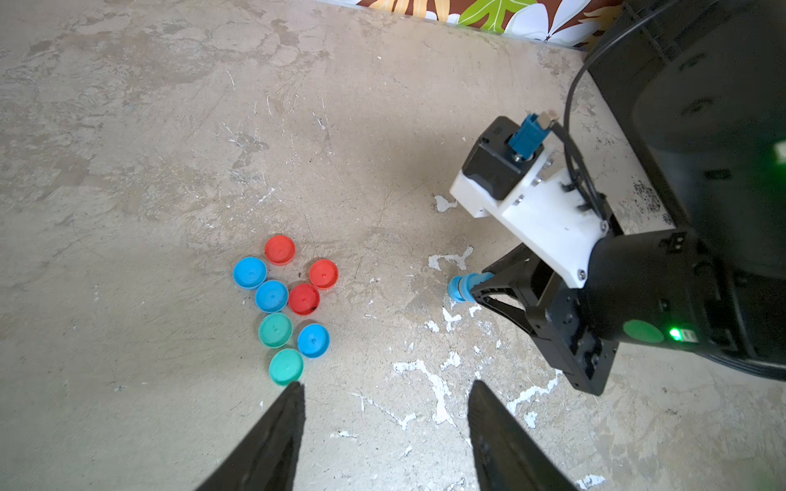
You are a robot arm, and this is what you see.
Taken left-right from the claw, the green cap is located 83mm left.
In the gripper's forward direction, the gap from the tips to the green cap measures 93mm.
